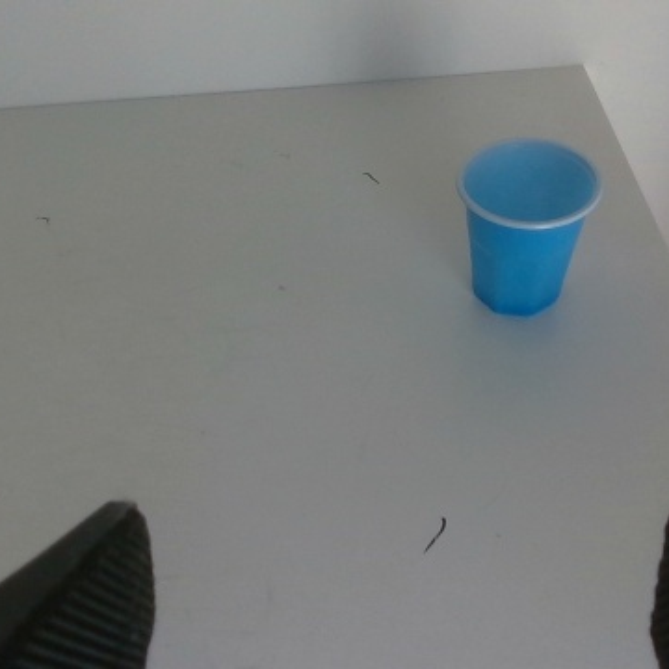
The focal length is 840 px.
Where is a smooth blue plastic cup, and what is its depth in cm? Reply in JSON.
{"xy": [530, 186], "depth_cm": 46.1}
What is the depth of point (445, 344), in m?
0.463
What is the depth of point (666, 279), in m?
0.490
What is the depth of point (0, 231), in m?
0.542
